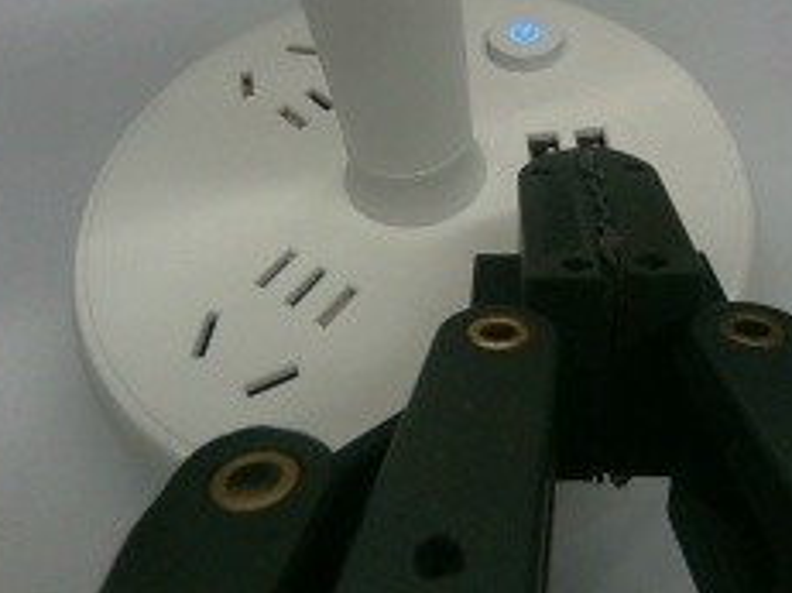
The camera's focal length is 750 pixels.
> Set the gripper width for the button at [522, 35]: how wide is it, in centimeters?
~1.5 cm.
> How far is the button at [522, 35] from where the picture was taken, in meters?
~0.151 m.
